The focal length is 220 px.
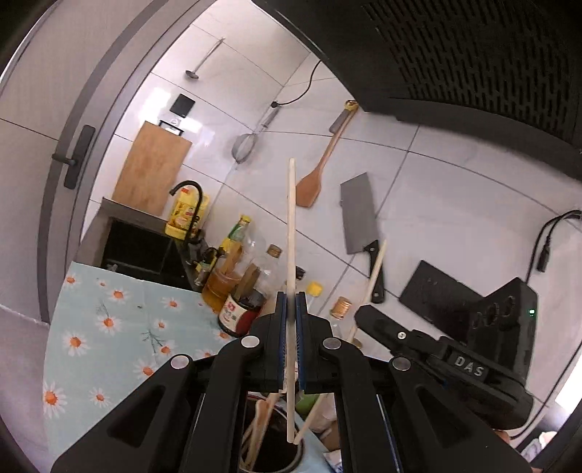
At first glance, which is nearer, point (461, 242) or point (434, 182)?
point (461, 242)

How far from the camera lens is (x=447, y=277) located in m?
0.324

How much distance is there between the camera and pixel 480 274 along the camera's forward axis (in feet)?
0.931

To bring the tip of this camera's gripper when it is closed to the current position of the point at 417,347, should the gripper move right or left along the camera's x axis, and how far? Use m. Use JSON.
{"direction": "right", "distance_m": 0.081}

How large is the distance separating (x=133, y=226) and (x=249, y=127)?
70.4cm

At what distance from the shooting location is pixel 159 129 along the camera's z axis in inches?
28.80

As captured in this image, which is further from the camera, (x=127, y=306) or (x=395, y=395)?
(x=127, y=306)

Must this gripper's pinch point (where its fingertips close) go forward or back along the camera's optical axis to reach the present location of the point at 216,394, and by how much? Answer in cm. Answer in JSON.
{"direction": "back", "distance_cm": 7.8}

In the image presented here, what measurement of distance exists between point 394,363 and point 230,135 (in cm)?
109.2

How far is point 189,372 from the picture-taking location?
0.061 metres

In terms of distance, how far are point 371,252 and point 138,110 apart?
3.290 ft

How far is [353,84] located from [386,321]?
1.790ft

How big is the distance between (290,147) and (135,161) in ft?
2.136

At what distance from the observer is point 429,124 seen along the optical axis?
15.78 inches

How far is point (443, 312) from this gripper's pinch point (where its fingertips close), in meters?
0.331

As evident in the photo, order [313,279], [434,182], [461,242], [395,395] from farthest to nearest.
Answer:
1. [313,279]
2. [434,182]
3. [461,242]
4. [395,395]

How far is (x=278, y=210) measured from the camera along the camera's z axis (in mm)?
692

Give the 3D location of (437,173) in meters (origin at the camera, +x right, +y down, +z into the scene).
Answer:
(0.301, -0.145, 0.382)

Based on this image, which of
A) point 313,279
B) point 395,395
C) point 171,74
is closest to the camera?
point 395,395

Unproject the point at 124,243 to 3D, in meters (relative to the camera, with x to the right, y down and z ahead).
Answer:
(-0.712, 0.000, 0.760)

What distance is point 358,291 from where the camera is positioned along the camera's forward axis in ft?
1.463

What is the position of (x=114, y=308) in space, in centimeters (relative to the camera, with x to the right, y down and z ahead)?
(-38.8, 14.2, 35.9)

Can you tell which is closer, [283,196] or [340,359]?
[340,359]

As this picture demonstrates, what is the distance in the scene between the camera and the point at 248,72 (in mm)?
831

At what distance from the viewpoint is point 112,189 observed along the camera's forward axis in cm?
72.1

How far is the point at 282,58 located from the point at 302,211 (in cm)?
91.3

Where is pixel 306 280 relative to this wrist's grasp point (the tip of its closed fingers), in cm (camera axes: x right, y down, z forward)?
(3.6, 5.7, 41.3)
